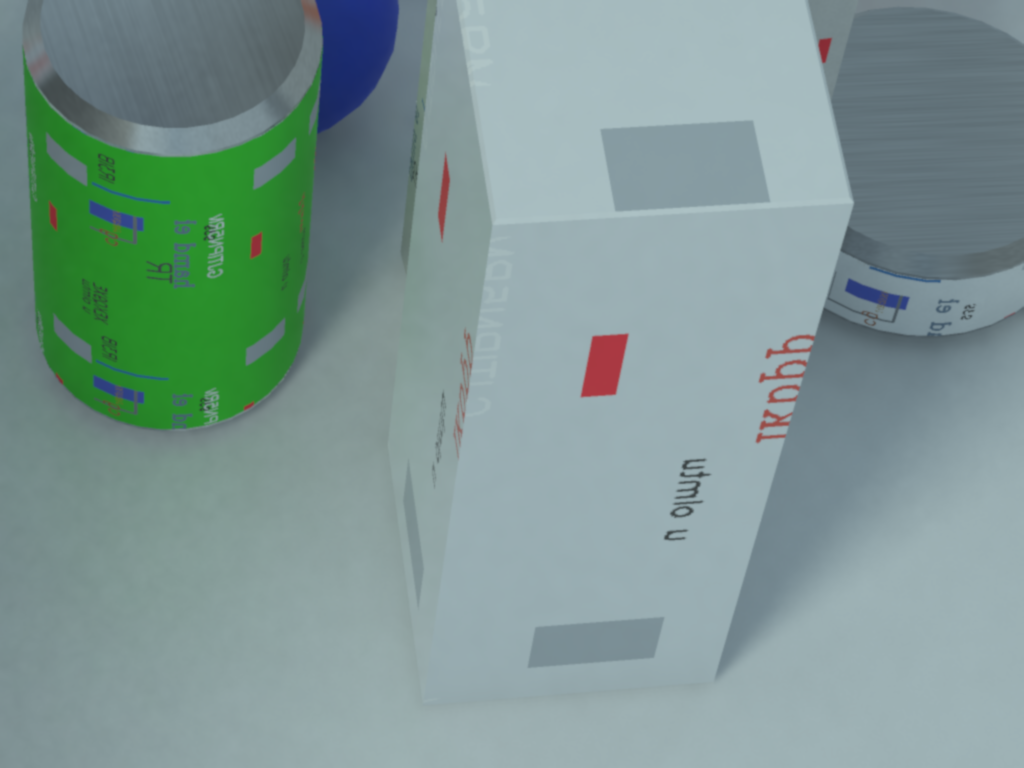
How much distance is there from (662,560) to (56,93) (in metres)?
0.168

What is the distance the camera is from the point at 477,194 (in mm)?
671

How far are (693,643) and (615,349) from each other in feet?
0.438

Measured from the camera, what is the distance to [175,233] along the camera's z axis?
2.555 feet

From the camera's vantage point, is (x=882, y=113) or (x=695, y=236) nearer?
(x=695, y=236)

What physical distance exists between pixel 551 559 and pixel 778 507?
107 millimetres

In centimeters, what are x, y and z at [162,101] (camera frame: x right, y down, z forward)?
(-7.6, -6.1, 75.6)

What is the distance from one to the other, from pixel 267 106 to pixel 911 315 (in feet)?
0.646

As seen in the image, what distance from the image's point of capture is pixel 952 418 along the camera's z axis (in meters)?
0.876

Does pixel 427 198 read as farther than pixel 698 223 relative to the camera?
Yes

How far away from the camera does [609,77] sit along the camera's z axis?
2.212 feet

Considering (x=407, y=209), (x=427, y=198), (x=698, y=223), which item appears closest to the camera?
(x=698, y=223)

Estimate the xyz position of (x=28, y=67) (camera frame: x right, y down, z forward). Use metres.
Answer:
(-0.106, -0.069, 0.763)

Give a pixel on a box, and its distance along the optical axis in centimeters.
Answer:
(604, 331), 69.1 centimeters

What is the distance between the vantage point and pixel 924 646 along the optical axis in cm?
84.0

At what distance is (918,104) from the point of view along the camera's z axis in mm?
884

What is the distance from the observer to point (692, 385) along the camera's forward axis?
0.713 metres

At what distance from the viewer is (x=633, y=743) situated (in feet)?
2.688
